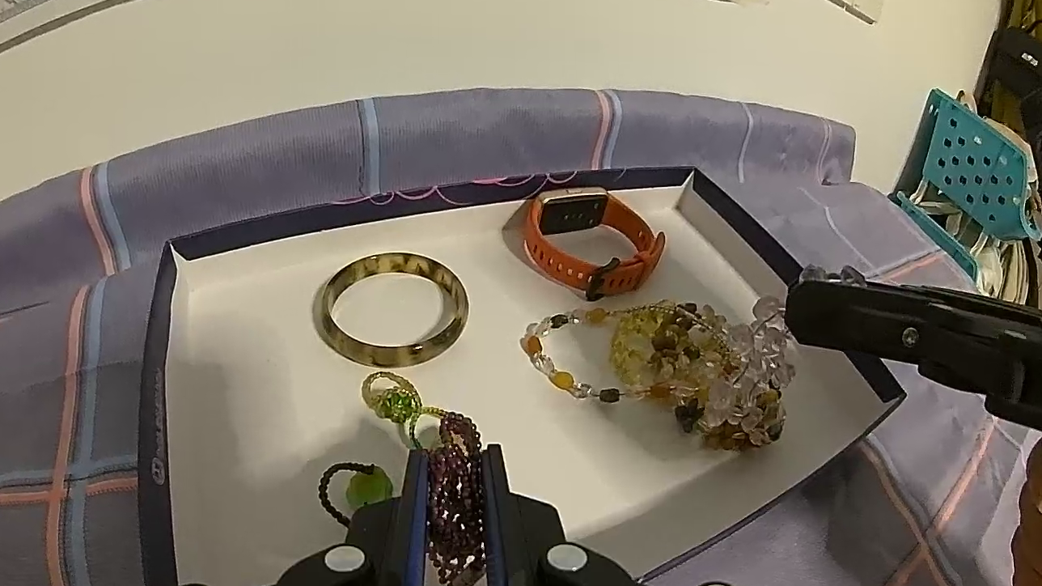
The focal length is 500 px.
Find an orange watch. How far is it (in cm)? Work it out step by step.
Pixel: (571, 207)
Edge pixels: (530, 203), (648, 277)
Size in pixels = √((648 − 530)² + (277 − 203)²) = 139 px
True size ≈ 6.8 cm
Depth = focal length × true size ÷ size in pixels = 500 × 6.8 ÷ 139 = 24.5 cm
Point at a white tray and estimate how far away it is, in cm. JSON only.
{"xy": [261, 409], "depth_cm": 17.6}
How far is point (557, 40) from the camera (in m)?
0.284
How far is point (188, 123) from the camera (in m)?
0.242
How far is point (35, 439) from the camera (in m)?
0.152
